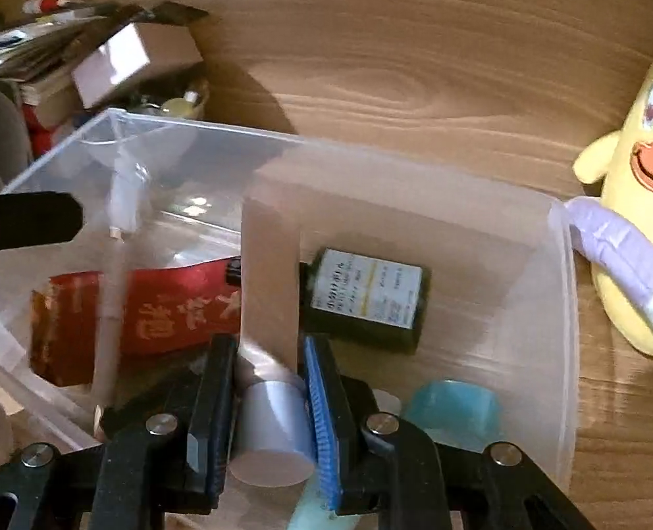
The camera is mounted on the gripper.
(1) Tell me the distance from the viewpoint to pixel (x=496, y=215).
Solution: Somewhere near 0.177 m.
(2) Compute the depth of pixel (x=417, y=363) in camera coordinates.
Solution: About 0.189 m.
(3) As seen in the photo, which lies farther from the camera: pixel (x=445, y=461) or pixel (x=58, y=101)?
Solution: That would be pixel (x=58, y=101).
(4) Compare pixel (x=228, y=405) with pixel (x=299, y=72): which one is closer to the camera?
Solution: Pixel (x=228, y=405), it seems.
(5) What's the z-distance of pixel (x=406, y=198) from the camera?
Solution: That's 0.190 m.
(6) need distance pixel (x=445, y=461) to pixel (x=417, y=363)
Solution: That's roughly 0.115 m.
